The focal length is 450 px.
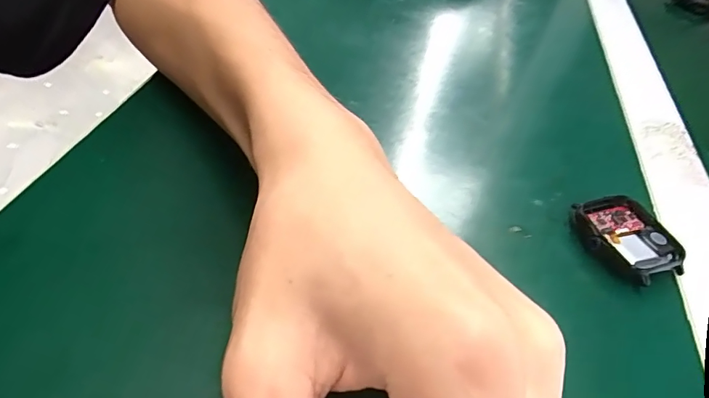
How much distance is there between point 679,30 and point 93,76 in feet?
5.444

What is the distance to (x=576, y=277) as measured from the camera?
0.698 feet

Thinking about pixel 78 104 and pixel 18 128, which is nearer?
pixel 18 128

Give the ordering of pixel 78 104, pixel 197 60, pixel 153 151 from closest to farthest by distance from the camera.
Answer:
pixel 197 60 → pixel 153 151 → pixel 78 104

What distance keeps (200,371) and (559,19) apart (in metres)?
0.568

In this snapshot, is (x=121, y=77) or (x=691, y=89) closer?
(x=691, y=89)

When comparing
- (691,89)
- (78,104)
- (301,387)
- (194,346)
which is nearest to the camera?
(301,387)

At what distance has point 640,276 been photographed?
0.198 metres

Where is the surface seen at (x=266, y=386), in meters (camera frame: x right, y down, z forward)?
(-0.021, 0.045, 0.107)

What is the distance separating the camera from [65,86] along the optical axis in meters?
1.480

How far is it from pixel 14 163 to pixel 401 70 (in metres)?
1.263

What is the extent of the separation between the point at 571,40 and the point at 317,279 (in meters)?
0.591

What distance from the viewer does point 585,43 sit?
1.894 ft

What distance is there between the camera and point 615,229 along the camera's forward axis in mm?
216

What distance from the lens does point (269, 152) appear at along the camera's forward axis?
0.151 m

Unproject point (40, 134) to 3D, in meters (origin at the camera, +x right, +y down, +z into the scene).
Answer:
(-0.892, -0.182, 1.267)

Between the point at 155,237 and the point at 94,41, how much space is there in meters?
1.764

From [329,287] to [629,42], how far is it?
1.985 ft

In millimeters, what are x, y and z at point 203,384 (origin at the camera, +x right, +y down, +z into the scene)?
(-51, 63, 152)

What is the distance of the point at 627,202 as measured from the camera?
0.228 metres

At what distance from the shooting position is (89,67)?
1555mm

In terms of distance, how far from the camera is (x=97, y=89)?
4.916 ft
